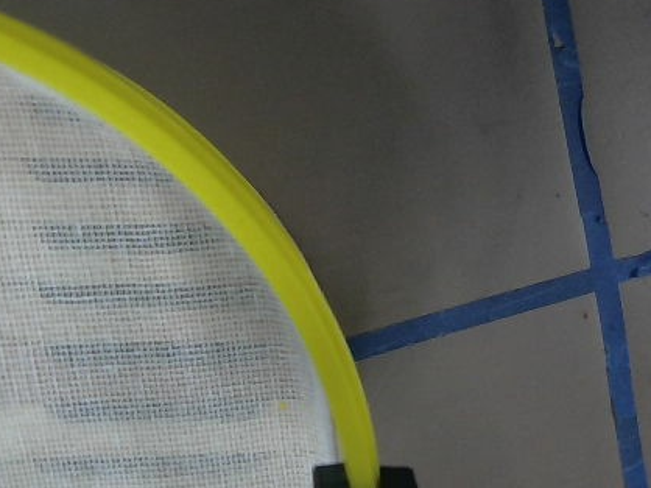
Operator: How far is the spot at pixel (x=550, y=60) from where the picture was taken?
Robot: About 27.2 cm
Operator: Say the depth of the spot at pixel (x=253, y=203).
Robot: About 12.9 cm
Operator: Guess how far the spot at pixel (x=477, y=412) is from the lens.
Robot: About 29.0 cm
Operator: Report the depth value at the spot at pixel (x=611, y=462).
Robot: About 30.4 cm
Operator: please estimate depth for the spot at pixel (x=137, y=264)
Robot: About 15.8 cm
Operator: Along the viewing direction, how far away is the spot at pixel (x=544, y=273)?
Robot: About 28.5 cm
